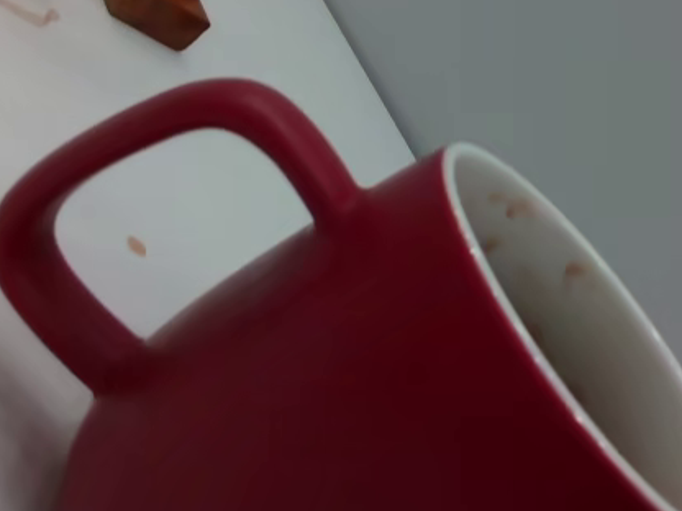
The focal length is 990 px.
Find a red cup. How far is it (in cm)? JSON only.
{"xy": [436, 405], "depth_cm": 11.9}
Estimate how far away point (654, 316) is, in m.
0.417
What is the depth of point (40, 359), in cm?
18.9
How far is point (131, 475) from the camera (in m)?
0.137
